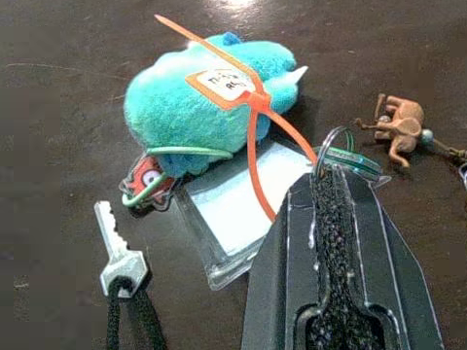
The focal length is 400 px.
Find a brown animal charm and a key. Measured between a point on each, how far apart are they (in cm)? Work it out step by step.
Brown animal charm: pixel (400, 124), depth ≈ 20.0 cm
Key: pixel (125, 262), depth ≈ 18.5 cm
Gap across the image ≈ 14.8 cm
Depth gap = 20.0 - 18.5 = 1.5 cm
Total distance = sqrt(gap across the image^2 + depth gap^2) = sqrt(14.8^2 + 1.5^2) = 14.9 cm
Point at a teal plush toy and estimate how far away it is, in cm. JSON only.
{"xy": [179, 127], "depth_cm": 18.4}
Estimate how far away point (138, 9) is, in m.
0.289
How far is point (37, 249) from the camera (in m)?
0.196
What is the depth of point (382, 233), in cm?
8.0
